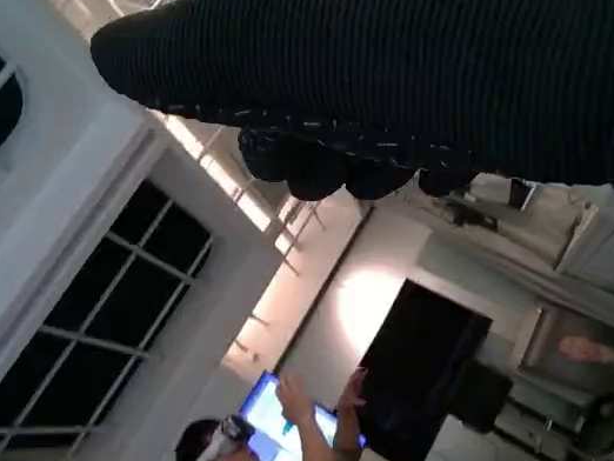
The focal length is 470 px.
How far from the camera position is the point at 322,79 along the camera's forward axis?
71 mm

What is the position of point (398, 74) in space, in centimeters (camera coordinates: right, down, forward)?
(1.3, -2.2, 6.7)

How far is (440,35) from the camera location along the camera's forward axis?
64 millimetres

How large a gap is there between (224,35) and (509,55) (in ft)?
0.143

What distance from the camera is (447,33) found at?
63 mm

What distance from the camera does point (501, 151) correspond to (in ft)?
0.216

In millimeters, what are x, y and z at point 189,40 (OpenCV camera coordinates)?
(-20, -32, 80)

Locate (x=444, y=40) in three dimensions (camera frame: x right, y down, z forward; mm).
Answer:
(18, -25, 64)

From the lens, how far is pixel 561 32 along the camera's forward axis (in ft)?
0.188

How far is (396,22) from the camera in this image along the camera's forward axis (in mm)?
66

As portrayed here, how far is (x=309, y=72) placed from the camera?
0.072 metres

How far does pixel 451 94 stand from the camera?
6.5 centimetres

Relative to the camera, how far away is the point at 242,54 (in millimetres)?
76
